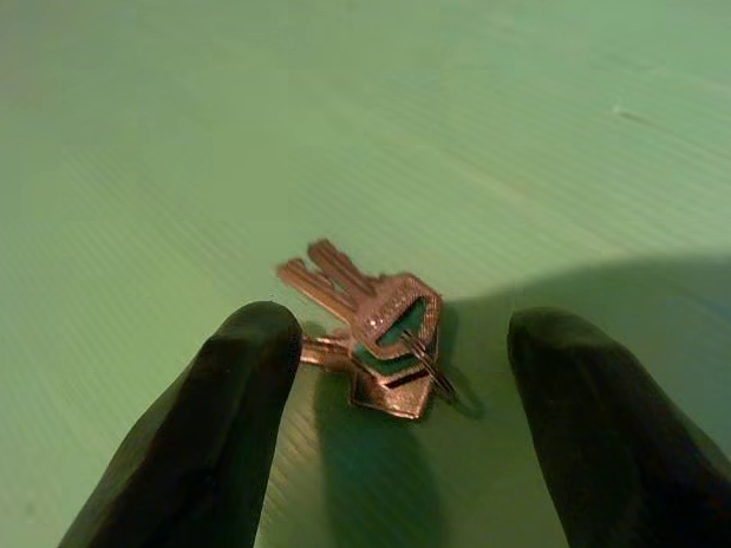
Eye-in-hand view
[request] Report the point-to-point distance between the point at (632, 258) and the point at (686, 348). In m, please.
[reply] 0.023 m.
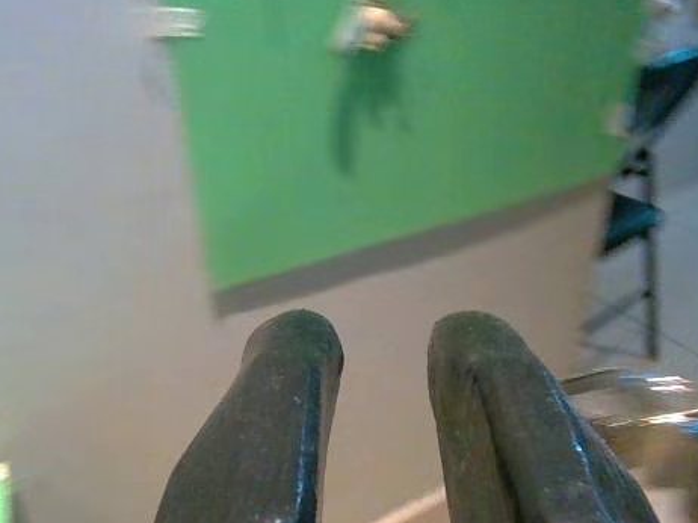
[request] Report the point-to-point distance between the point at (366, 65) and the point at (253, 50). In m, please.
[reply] 0.119 m.
